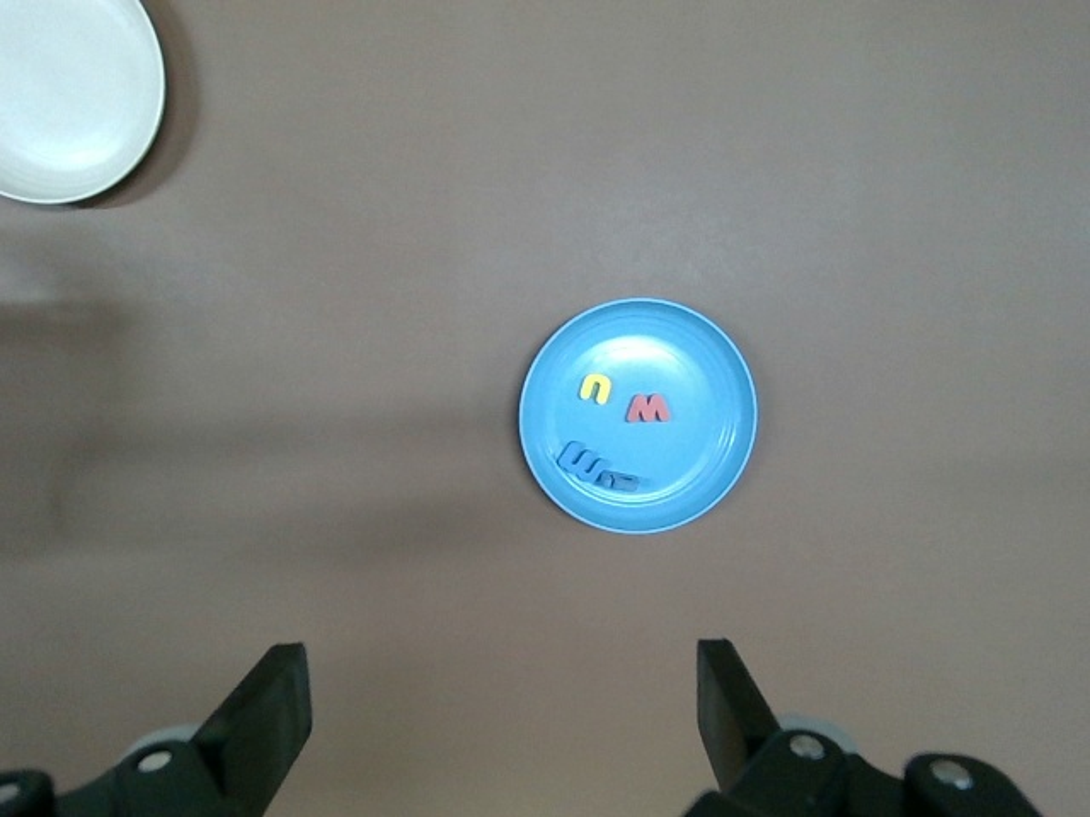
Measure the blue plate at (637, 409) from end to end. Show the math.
True span: about 19.7 cm
Endpoints: (520, 416), (757, 416)
Span in pixels = 757 - 520 = 237 px
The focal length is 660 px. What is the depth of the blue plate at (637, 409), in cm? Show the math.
Distance from the camera = focal length * true span / span in pixels = 660 * 19.7 / 237 = 54.9 cm
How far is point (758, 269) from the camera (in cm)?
55.4
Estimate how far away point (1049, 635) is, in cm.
59.8
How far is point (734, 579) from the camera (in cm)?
59.0
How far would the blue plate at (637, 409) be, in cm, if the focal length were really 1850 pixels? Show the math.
Distance from the camera = focal length * true span / span in pixels = 1850 * 19.7 / 237 = 153.8 cm
